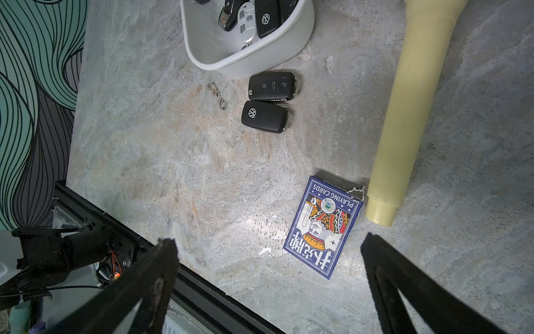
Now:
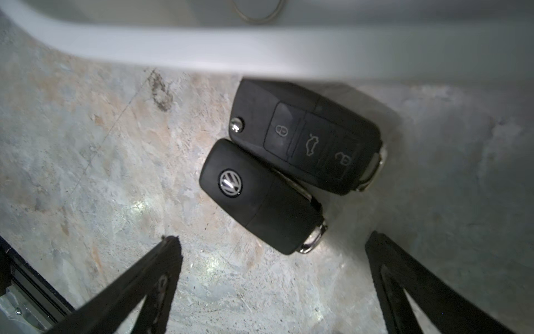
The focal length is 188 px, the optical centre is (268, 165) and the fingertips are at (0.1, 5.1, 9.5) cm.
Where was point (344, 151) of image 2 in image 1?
[283, 82]
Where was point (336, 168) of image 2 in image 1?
[281, 90]
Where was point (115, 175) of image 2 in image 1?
[204, 150]
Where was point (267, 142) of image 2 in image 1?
[261, 92]
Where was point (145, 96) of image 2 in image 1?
[216, 108]
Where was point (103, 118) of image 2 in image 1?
[199, 126]
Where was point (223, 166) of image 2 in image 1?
[248, 108]
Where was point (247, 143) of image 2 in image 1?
[255, 98]
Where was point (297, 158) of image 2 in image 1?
[270, 92]
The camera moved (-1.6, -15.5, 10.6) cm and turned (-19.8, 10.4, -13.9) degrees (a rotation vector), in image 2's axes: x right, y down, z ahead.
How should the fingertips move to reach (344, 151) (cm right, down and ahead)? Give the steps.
Same point in image 1: (283, 82)
Lens distortion: small, but non-square pixels can throw off triangulation
Depth by eye ~ 7.6 cm
Right of the camera = (x - centre x) * depth / focal length = (344 - 268) * 7.6 / 188 = 3.1 cm
Down from the camera = (y - centre y) * depth / focal length = (151 - 165) * 7.6 / 188 = -0.6 cm
From the fingertips = (right, down, depth) - fingertips = (3.1, -0.6, 7.6) - (0.1, 5.1, 9.5) = (3.0, -5.7, -1.9) cm
Between the fingers? no
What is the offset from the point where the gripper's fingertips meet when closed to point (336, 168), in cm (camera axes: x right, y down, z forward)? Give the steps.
Same point in image 1: (281, 90)
Lens distortion: small, but non-square pixels can throw off triangulation
Depth by eye ~ 7.8 cm
Right of the camera = (x - centre x) * depth / focal length = (336 - 268) * 7.8 / 188 = 2.8 cm
Down from the camera = (y - centre y) * depth / focal length = (168 - 165) * 7.8 / 188 = 0.1 cm
From the fingertips = (right, down, depth) - fingertips = (2.8, 0.1, 7.8) - (0.1, 5.1, 9.5) = (2.7, -5.0, -1.7) cm
Between the fingers? no
